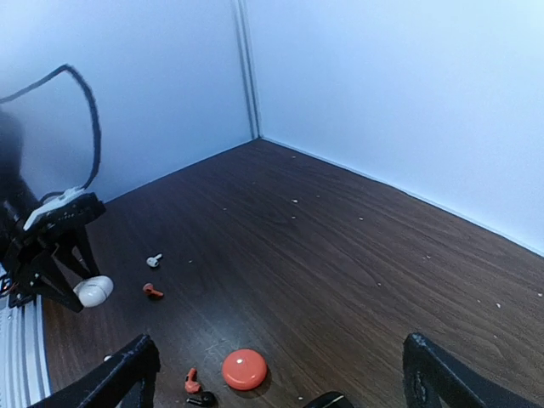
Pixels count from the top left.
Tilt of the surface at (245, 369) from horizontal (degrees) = 4
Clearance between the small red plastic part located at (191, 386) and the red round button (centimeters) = 2.9
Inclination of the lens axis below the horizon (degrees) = 33
